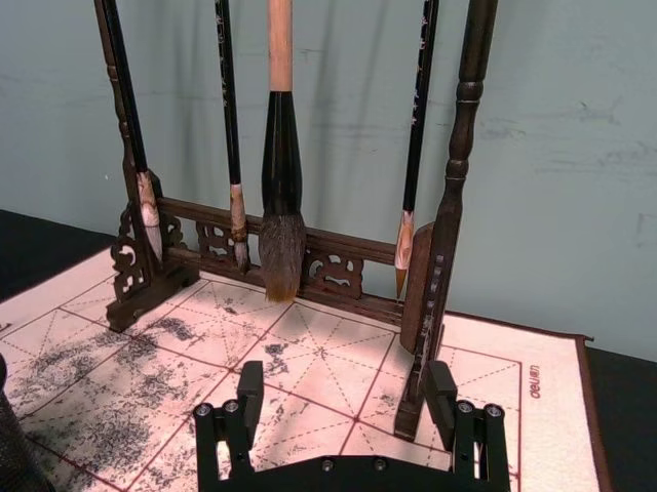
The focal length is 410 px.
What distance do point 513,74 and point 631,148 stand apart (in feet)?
0.316

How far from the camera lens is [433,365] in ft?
0.520

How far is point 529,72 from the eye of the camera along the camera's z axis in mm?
285

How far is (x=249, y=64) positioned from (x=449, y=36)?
172 mm

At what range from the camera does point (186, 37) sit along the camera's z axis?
0.374 meters

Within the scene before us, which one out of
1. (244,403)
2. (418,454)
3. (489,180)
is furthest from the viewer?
(489,180)

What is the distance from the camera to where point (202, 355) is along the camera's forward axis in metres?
0.320

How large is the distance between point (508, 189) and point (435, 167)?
60mm

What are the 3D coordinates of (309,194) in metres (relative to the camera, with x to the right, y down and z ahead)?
(-0.016, -0.049, 0.384)

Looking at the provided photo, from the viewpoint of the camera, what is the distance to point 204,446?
0.124 metres

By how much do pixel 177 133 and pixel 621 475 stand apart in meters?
0.451

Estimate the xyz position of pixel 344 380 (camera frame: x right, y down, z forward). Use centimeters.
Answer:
(1.3, 9.9, 29.7)

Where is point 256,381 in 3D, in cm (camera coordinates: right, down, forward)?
(-2.6, 5.0, 14.9)

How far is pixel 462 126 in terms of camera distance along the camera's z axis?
0.686 feet

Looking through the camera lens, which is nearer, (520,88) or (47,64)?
(520,88)

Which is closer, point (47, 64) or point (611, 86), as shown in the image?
point (611, 86)

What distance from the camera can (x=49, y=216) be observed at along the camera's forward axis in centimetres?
55.6

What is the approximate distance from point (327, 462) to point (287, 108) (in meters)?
0.186

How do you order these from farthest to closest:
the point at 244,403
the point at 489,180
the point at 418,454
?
the point at 489,180 > the point at 418,454 > the point at 244,403

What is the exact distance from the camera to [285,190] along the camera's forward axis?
0.248 metres

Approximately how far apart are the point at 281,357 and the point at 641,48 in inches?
12.80

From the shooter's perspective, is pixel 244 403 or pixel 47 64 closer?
pixel 244 403

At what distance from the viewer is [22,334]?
34.1 cm
